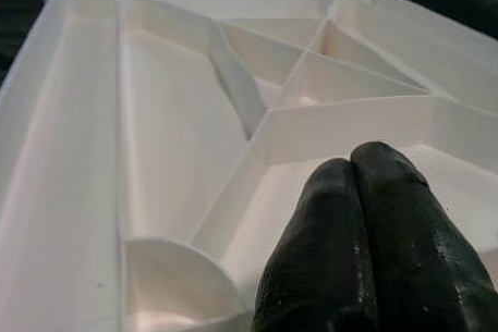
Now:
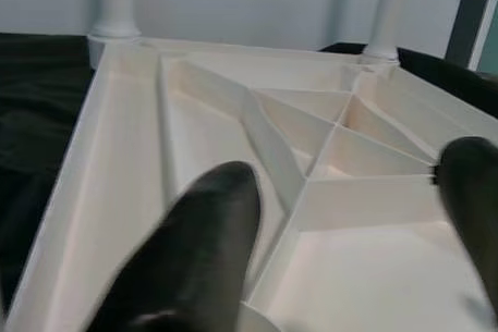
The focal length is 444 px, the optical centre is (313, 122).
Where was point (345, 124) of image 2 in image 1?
[322, 51]
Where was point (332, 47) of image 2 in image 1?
out of view
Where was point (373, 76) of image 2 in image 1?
[352, 0]
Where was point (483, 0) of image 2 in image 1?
out of view
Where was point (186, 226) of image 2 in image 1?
on the gripper
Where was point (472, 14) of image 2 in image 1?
out of view
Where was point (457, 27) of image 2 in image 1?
out of view
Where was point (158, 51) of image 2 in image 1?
out of view
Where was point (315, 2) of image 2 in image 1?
out of view
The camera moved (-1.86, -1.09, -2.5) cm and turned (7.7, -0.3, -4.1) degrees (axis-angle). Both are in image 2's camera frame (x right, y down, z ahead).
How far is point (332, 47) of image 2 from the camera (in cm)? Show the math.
Match in image 1: out of view, so can't triangulate
Depth ≈ 75.1 cm
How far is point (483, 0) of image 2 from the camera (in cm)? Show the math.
Match in image 1: out of view, so can't triangulate
Depth ≈ 89.1 cm
